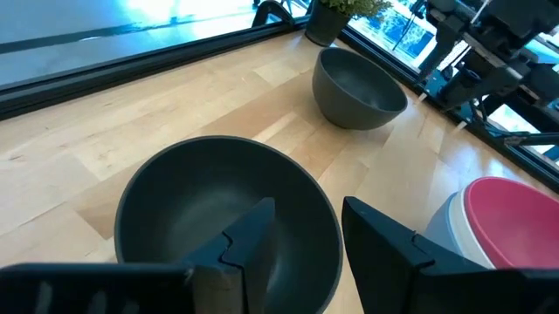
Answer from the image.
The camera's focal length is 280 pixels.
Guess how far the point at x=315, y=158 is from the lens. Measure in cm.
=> 38.2 centimetres
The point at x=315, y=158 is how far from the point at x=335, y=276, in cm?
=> 20.1 centimetres
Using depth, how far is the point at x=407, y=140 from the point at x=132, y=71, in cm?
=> 44.7 centimetres
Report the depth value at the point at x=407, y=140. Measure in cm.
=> 50.9 centimetres
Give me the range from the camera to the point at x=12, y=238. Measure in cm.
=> 19.8 centimetres
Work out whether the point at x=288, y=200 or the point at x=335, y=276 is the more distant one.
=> The point at x=288, y=200
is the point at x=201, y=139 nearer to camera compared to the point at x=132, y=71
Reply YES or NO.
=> YES
